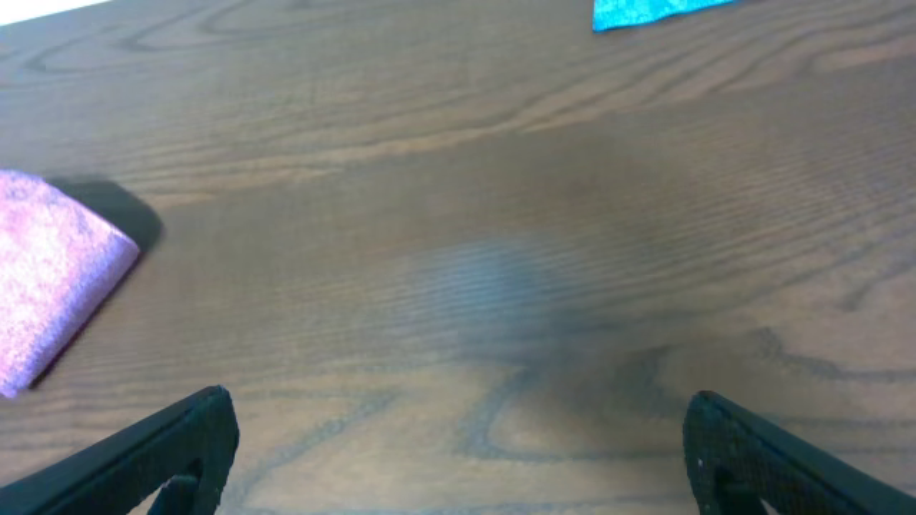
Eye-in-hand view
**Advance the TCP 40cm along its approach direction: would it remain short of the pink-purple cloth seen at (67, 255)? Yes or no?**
No.

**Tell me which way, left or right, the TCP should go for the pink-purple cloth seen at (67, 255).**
Left.

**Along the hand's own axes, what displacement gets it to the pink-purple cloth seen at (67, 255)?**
26.3cm to the left, then 5.8cm down, then 20.9cm forward.

